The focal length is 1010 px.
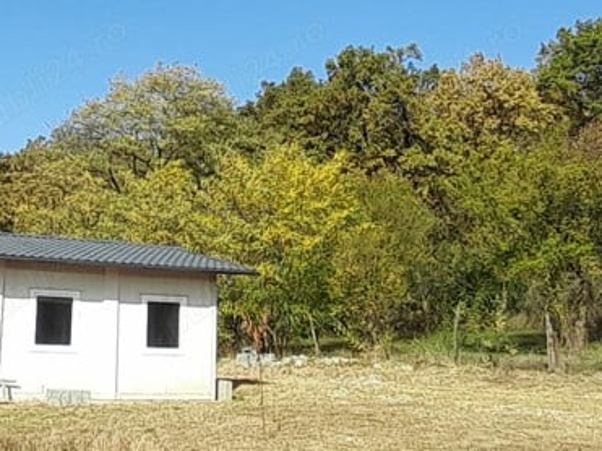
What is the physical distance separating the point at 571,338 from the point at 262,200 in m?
8.57

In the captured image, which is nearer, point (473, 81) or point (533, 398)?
point (533, 398)

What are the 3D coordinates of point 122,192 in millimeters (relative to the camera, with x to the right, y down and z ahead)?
(-6026, -1125, 34206)

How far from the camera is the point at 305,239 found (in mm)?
25646

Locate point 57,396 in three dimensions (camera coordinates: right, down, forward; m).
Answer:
(-3.63, 2.56, 15.15)

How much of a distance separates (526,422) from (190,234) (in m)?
14.3

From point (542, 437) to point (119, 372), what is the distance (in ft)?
23.6

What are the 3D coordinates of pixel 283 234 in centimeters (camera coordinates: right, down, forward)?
(-44, 23, 2551)

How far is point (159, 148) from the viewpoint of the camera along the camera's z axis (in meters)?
37.0

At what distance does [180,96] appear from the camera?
37.4m

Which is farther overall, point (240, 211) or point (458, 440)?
point (240, 211)

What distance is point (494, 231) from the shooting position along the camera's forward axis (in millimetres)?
23931

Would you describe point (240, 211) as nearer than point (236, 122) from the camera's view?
Yes

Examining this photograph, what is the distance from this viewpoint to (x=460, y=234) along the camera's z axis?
92.7ft

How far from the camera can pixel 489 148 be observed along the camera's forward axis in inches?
1182

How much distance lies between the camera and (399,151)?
1430 inches

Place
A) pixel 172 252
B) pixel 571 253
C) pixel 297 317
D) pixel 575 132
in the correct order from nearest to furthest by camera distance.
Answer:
pixel 172 252 < pixel 571 253 < pixel 297 317 < pixel 575 132

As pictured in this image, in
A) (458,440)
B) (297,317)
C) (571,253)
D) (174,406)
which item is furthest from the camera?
(297,317)

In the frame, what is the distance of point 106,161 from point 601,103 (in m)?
17.7

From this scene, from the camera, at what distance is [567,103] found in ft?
118

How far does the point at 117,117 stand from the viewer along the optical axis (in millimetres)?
37163

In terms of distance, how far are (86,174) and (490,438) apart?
80.7 ft

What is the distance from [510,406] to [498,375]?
580cm
